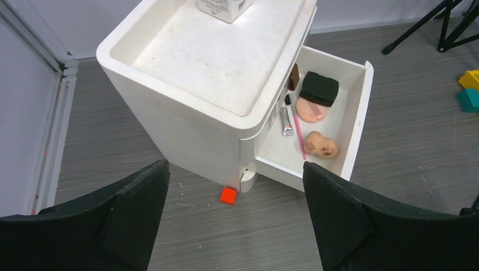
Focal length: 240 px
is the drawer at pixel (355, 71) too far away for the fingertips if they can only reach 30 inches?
No.

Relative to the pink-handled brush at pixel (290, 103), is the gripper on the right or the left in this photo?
Left.

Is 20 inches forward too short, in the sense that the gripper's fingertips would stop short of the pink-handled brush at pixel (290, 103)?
No.

